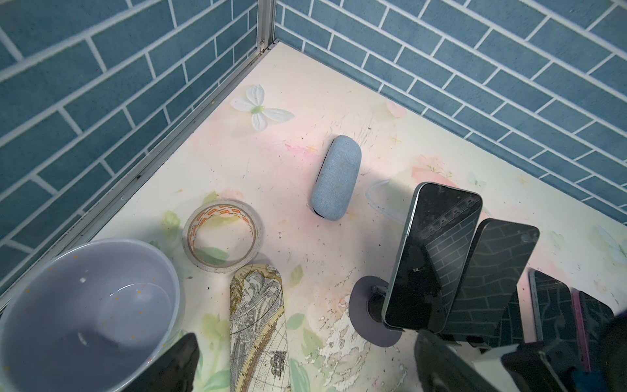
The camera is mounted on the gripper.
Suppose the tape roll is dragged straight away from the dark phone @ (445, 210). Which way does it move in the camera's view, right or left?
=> left
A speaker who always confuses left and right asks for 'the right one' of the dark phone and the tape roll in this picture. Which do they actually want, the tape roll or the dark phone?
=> the tape roll
